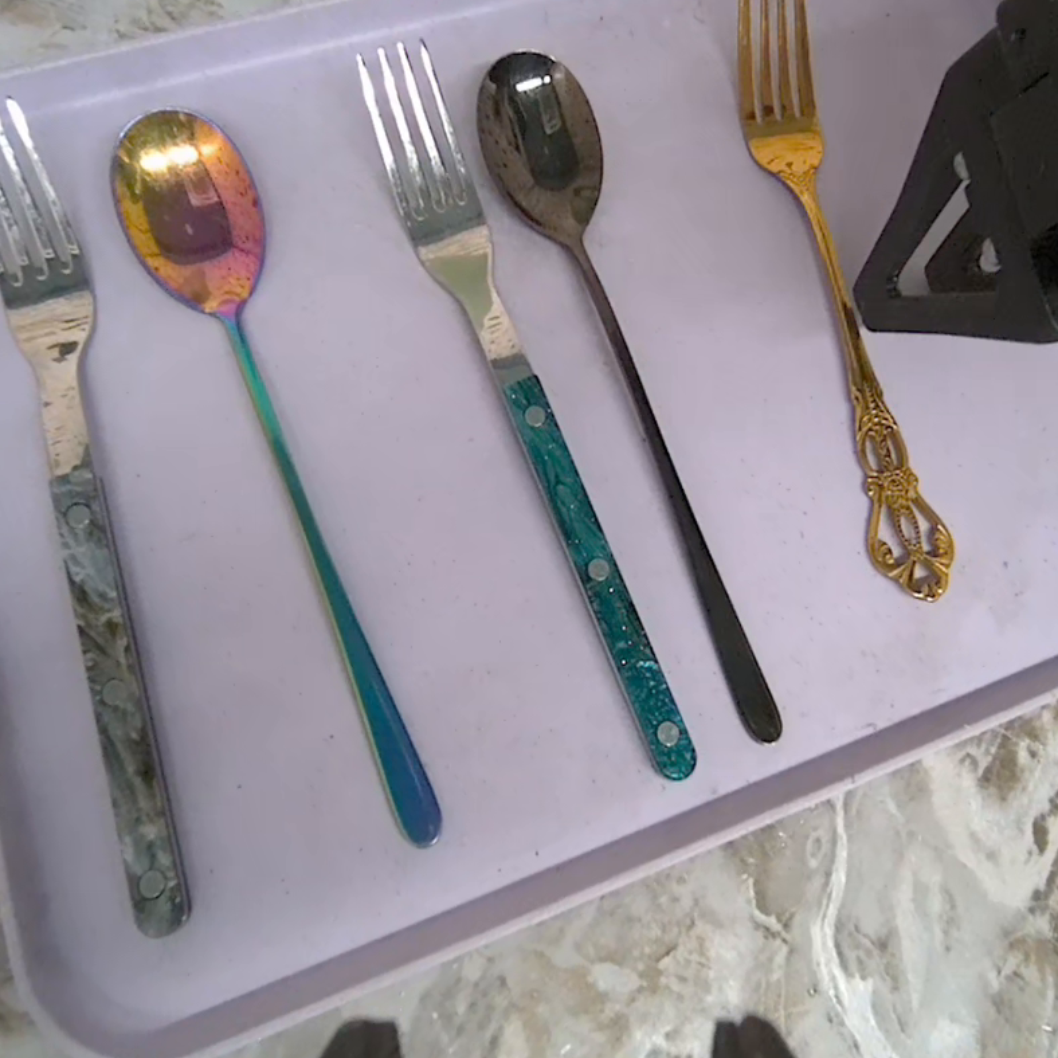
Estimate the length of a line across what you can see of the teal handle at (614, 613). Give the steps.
True span ~ 11.5 cm
Endpoints: (516, 379), (684, 778)
Span in the image = sqrt((684 - 516)**2 + (778 - 379)**2) = 433 px
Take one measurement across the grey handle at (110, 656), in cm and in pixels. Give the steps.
True span ~ 11.5 cm
Endpoints: (72, 468), (167, 934)
Span in the image = sqrt((167 - 72)**2 + (934 - 468)**2) = 476 px
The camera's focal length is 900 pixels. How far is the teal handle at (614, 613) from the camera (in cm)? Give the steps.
Depth = focal length * true span / span in the image = 900 * 11.5 / 433 = 23.9 cm
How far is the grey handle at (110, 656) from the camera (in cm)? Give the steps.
Depth = focal length * true span / span in the image = 900 * 11.5 / 476 = 21.7 cm
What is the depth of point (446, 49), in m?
0.301
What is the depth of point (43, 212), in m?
0.266
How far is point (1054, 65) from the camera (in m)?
0.184
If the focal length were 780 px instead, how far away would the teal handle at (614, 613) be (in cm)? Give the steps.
Depth = focal length * true span / span in the image = 780 * 11.5 / 433 = 20.7 cm
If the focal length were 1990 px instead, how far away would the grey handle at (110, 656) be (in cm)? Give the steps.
Depth = focal length * true span / span in the image = 1990 * 11.5 / 476 = 48.1 cm
